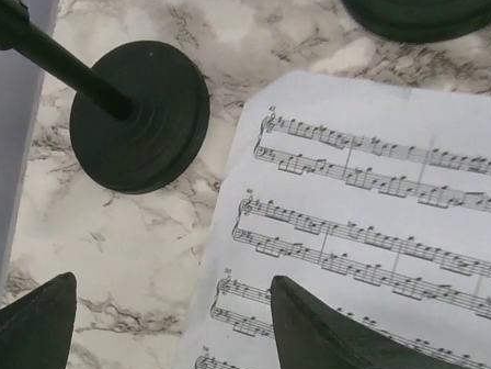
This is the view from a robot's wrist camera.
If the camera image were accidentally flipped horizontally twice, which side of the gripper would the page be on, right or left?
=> right
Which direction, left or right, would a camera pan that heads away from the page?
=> left
